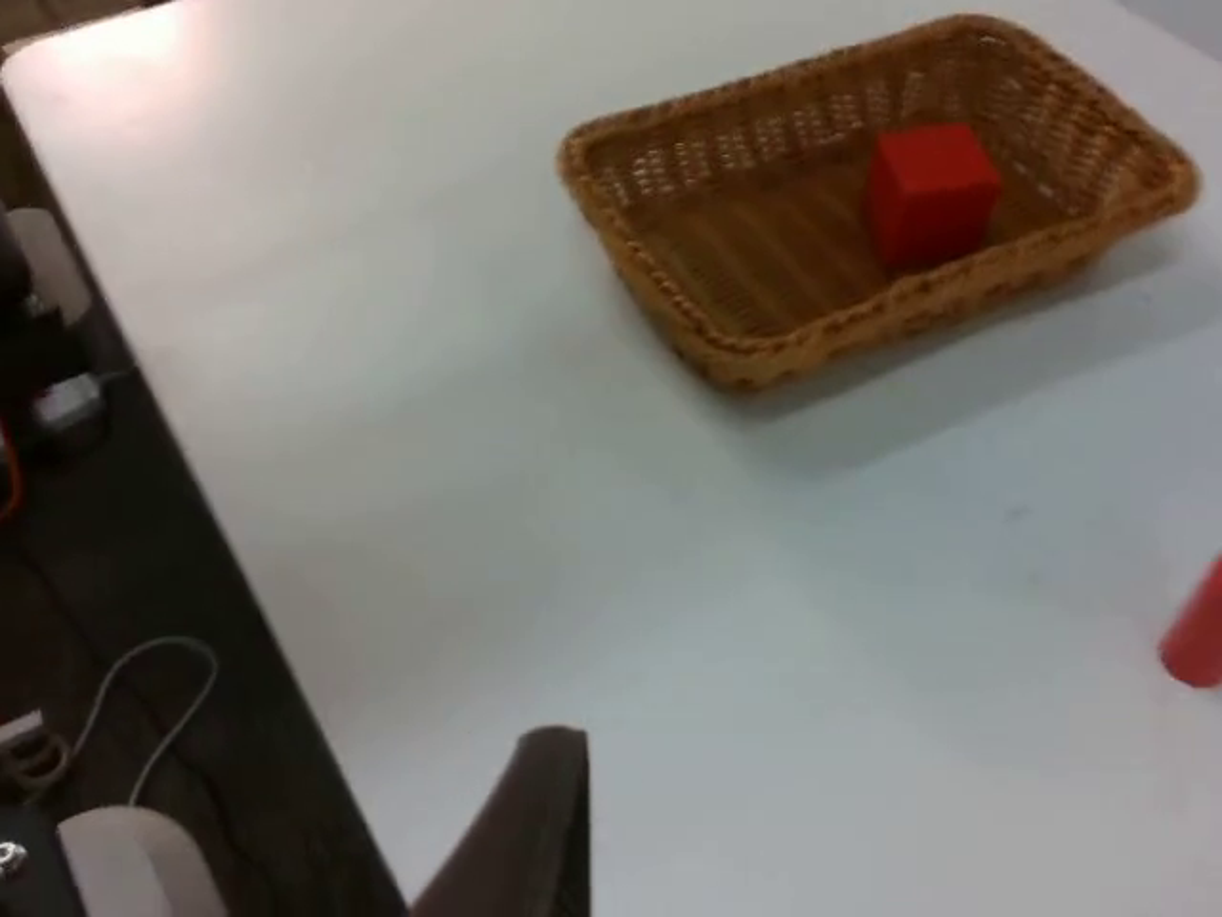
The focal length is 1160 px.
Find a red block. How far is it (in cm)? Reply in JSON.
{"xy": [936, 182], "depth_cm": 57.3}
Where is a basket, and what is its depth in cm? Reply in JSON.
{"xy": [722, 195], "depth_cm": 65.2}
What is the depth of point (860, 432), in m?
0.563
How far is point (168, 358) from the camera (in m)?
0.600
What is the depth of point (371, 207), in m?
0.676
